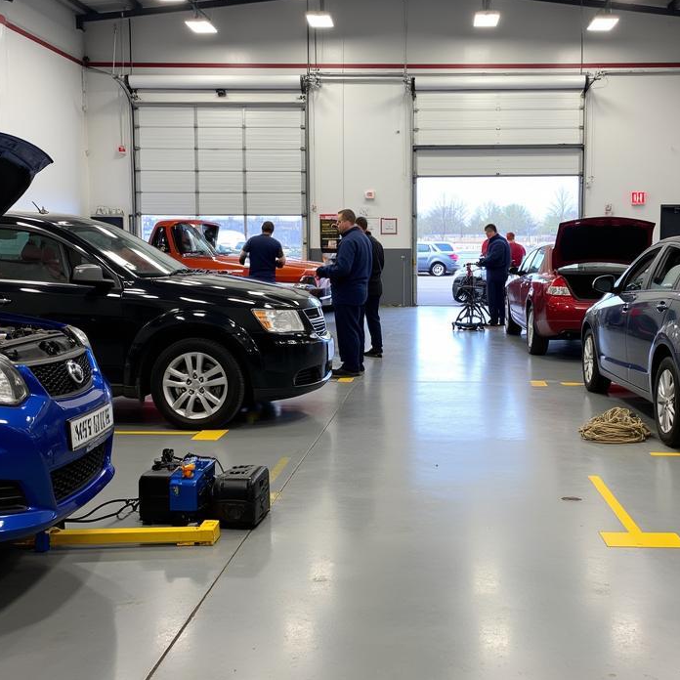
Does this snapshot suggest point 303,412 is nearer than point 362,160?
Yes

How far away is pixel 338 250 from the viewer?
325 inches

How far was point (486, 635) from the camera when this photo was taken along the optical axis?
2.88 metres

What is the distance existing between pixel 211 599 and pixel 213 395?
301 centimetres

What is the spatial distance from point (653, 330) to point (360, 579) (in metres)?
3.36

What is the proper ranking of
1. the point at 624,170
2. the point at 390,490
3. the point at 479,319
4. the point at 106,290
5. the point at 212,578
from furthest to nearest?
the point at 624,170, the point at 479,319, the point at 106,290, the point at 390,490, the point at 212,578

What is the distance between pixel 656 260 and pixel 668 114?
1392 centimetres

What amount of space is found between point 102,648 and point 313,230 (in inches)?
657

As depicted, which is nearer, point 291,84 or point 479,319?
point 479,319

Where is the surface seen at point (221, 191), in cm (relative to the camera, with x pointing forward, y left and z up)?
(1936, 287, 363)

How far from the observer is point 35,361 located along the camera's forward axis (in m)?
3.26

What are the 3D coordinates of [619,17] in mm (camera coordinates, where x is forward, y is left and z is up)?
(17837, -6493, 7496)

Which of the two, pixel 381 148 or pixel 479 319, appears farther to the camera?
pixel 381 148

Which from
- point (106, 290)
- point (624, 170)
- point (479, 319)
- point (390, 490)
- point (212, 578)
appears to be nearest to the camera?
point (212, 578)

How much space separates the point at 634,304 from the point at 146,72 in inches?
628

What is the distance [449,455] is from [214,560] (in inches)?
87.3

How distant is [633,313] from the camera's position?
6118mm

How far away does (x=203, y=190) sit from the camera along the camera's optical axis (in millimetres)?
19367

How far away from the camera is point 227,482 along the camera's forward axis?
3.99 meters

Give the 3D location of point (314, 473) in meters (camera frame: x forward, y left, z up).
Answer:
(5.01, 0.16, -0.83)

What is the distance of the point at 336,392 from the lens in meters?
7.88

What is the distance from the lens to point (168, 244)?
1219 centimetres

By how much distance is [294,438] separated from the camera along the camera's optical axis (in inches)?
234
